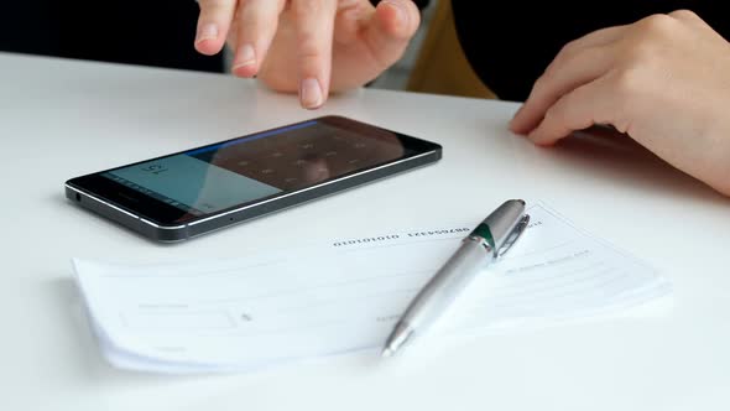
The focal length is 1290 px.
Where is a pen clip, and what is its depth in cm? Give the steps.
Pixel: (514, 235)
Edges: (498, 258), (528, 214)
Size in the image = √((528 − 498)² + (258 − 214)²) = 53 px
True size ≈ 2.1 cm
Distance from the camera = focal length × true size ÷ size in the image = 1290 × 2.1 ÷ 53 = 51.1 cm
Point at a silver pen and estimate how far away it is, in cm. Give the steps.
Pixel: (459, 271)
Edges: (382, 355), (523, 202)
Size in the image = √((523 − 382)² + (355 − 202)²) = 208 px
True size ≈ 7.6 cm
Distance from the camera = focal length × true size ÷ size in the image = 1290 × 7.6 ÷ 208 = 47.1 cm
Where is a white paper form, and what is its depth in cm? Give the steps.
Pixel: (347, 297)
Edges: (94, 322), (648, 268)
Size in the image = √((648 − 94)² + (322 − 268)²) = 557 px
True size ≈ 19.9 cm
Distance from the camera = focal length × true size ÷ size in the image = 1290 × 19.9 ÷ 557 = 46.1 cm
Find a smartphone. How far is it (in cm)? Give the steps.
Pixel: (248, 176)
Edges: (73, 202), (433, 142)
Size in the image = √((433 − 73)² + (202 − 142)²) = 365 px
True size ≈ 15.7 cm
Distance from the camera = focal length × true size ÷ size in the image = 1290 × 15.7 ÷ 365 = 55.5 cm
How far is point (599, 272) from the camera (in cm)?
49.0
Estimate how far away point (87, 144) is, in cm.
61.1
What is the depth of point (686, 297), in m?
0.485
